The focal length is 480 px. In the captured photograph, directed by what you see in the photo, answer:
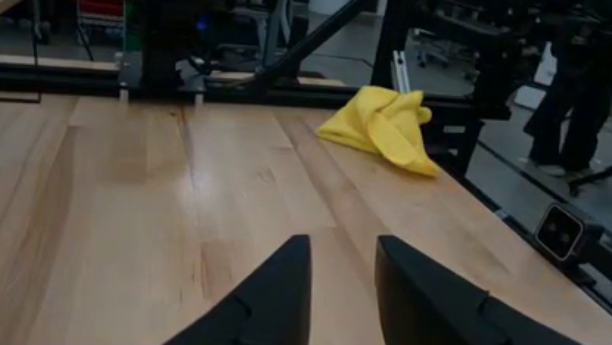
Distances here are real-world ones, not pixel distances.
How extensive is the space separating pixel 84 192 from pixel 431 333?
449 mm

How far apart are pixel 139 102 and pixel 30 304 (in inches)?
17.21

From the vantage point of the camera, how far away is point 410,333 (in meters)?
0.08

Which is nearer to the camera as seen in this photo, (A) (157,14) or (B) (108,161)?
(B) (108,161)

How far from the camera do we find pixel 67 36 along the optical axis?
12.566 feet

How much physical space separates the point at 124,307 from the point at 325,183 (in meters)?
0.28

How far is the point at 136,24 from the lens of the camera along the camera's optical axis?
68.0 cm

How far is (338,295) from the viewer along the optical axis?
0.38 meters

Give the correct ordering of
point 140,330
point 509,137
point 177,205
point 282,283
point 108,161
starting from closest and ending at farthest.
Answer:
point 282,283 < point 140,330 < point 177,205 < point 108,161 < point 509,137

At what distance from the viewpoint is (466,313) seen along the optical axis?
2.70 inches

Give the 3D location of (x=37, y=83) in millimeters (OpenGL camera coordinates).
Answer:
(-378, 126, -672)

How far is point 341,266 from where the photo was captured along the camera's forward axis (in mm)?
418

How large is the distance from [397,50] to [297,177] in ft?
1.12

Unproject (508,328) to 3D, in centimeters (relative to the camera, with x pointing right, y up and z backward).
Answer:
(2.7, -2.1, -6.4)

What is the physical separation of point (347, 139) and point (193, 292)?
370mm

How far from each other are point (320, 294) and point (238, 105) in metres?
0.45

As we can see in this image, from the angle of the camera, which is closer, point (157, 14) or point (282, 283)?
point (282, 283)

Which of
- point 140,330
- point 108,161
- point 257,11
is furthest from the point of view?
point 257,11

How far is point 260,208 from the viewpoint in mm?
484

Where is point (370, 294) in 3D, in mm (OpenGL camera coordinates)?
(53, -99, -388)

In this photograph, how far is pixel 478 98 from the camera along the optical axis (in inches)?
35.24

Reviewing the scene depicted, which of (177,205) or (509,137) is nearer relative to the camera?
(177,205)

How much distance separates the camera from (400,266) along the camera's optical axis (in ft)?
0.29
